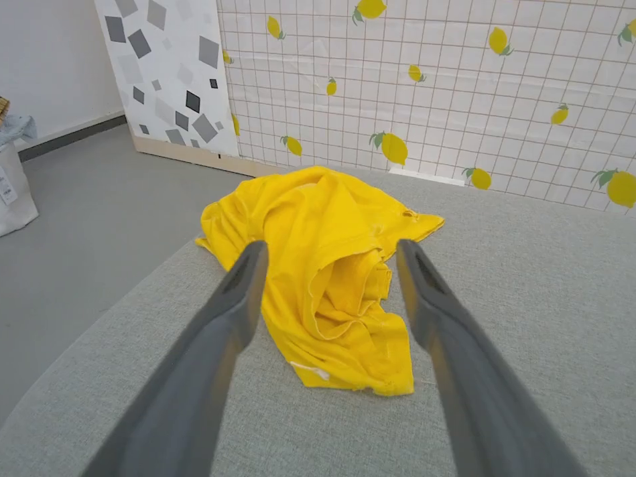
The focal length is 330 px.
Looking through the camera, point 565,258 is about 326 millimeters away.
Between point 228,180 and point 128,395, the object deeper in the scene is point 228,180.
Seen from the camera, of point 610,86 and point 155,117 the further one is point 155,117.
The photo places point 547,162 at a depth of 839 millimeters.
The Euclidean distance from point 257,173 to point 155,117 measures 481 millimeters.
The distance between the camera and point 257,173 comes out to 1211 millimeters.
